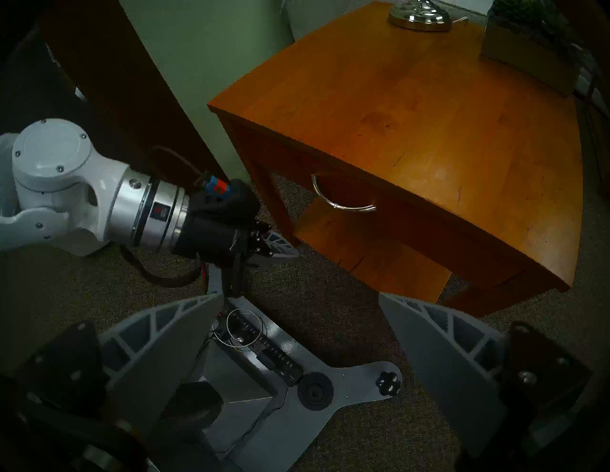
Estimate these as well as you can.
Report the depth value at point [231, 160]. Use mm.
Around 945 mm.

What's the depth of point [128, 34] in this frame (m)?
Roughly 0.430 m from the viewpoint.

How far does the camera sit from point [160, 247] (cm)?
I'd say 22.0 cm.

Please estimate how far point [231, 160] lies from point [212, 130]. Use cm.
I get 16.2 cm.

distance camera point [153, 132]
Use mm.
Roughly 629 mm from the viewpoint.

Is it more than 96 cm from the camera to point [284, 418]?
No.

